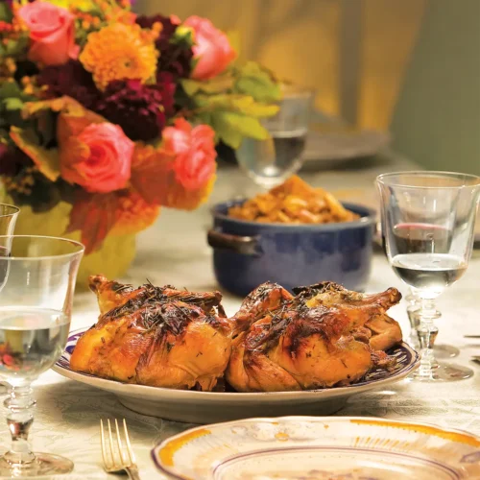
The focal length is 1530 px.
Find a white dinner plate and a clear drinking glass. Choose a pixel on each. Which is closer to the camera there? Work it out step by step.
White dinner plate: pixel (235, 400), depth ≈ 119.9 cm
Clear drinking glass: pixel (280, 140), depth ≈ 191.1 cm
Depths: 119.9 < 191.1
Closer: white dinner plate
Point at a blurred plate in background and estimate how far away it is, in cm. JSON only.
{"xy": [341, 144], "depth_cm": 261.7}
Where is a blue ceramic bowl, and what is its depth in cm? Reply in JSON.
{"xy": [291, 251], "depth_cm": 165.9}
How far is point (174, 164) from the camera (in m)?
1.653
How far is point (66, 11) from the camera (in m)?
1.633
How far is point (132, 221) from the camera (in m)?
1.675
